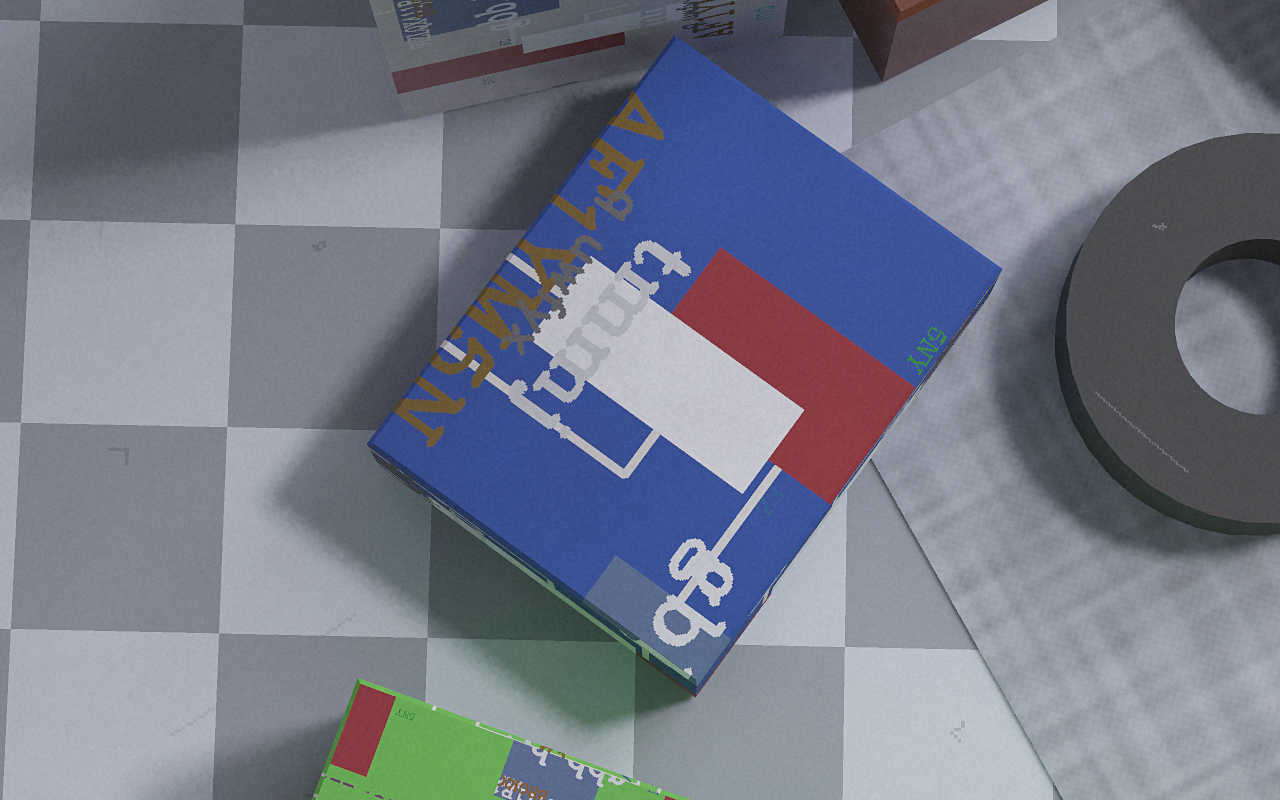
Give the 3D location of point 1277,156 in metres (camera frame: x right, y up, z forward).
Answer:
(0.115, 0.044, 0.657)

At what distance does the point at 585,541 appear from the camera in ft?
2.091

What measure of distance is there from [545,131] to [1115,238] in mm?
108

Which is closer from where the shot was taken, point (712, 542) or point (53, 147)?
point (712, 542)

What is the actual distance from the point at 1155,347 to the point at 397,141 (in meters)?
0.145

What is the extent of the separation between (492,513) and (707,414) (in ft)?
0.136

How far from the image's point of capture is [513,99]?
0.680 m

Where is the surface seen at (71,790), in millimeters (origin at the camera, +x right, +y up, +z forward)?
(-103, -71, 661)

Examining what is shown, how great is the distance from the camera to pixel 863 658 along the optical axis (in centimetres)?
66.4

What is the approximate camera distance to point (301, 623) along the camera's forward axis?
0.666 metres

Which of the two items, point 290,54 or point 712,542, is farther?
point 290,54

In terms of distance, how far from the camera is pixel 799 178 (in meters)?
0.647

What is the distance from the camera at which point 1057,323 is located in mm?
669

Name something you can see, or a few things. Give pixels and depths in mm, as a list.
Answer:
- box (684, 364): 642 mm

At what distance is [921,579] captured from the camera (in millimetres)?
666

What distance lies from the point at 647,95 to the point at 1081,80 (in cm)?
8.6

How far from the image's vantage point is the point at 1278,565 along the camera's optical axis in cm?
66.5
